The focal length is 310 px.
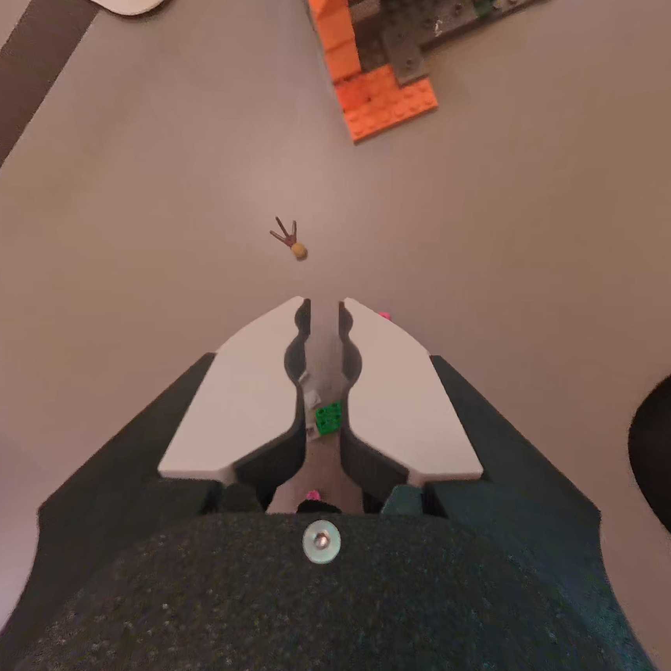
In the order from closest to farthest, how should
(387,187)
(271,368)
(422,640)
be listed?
(422,640), (271,368), (387,187)

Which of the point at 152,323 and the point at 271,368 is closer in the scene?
the point at 271,368

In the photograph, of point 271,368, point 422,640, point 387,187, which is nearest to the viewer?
point 422,640

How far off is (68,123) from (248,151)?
0.12m

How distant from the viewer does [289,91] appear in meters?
0.18

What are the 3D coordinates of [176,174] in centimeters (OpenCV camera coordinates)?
(-9.6, -9.8, 18.4)

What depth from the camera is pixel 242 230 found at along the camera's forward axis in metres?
0.18

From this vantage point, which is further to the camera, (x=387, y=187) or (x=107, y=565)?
(x=387, y=187)

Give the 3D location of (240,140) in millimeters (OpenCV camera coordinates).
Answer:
(-56, -116, 180)

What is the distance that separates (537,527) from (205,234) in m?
0.19

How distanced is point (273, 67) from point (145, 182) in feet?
0.34

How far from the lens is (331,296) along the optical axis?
17.6cm

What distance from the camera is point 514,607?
4.5cm

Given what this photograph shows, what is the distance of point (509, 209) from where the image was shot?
16.5cm

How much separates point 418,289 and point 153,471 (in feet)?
0.48

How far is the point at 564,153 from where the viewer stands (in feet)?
0.53

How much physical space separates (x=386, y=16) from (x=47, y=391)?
29.6cm

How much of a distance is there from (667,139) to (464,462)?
20.6 cm

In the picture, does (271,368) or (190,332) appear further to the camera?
(190,332)

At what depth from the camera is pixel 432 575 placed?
0.05 metres

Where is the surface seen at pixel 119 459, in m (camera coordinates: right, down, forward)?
(-0.044, 0.025, 0.064)

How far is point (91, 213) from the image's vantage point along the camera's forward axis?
190 millimetres

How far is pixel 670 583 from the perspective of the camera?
15.9 centimetres
